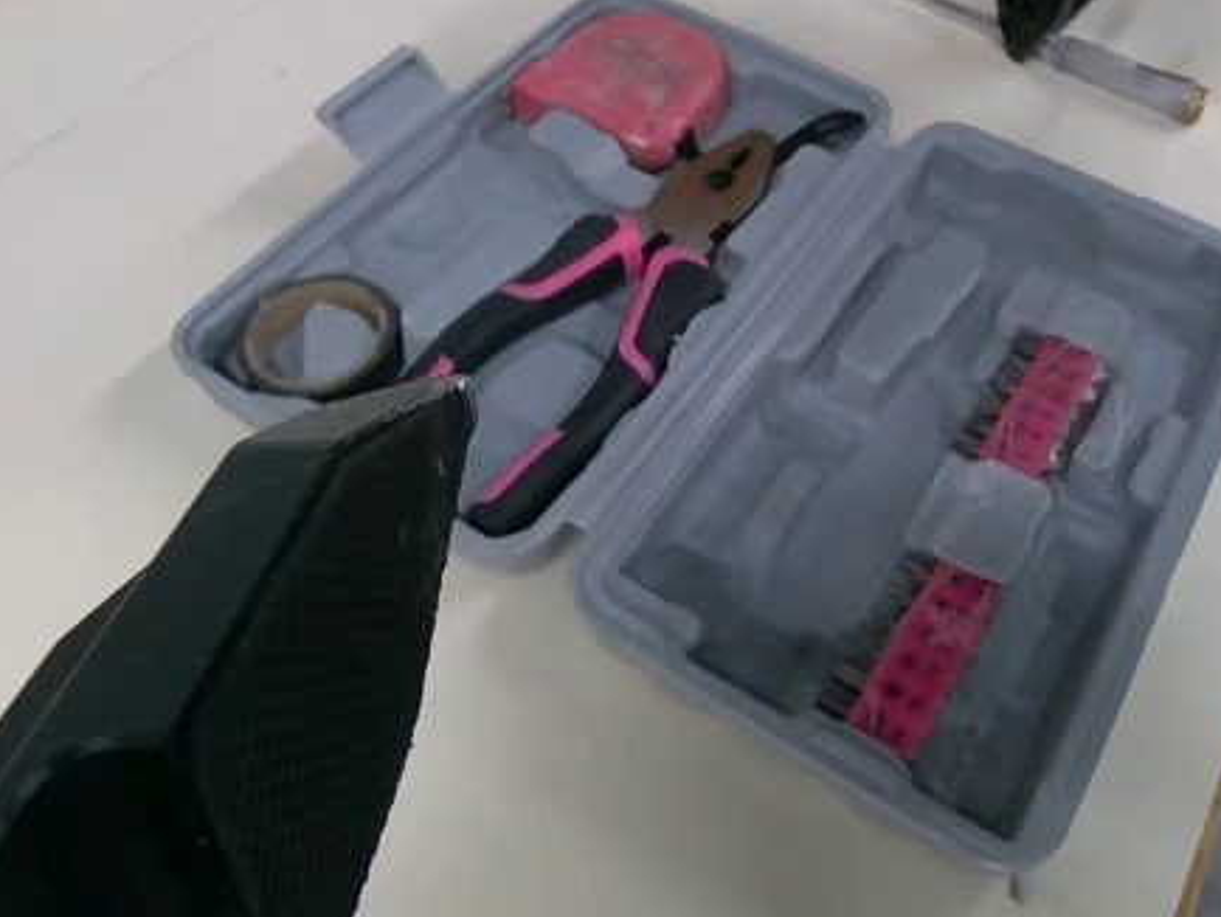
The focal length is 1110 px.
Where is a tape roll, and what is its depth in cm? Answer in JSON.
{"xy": [282, 310], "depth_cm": 30.6}
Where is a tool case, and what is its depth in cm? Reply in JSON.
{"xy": [758, 502], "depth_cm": 27.8}
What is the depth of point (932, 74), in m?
0.399
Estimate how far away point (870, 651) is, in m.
0.256
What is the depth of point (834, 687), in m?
0.250
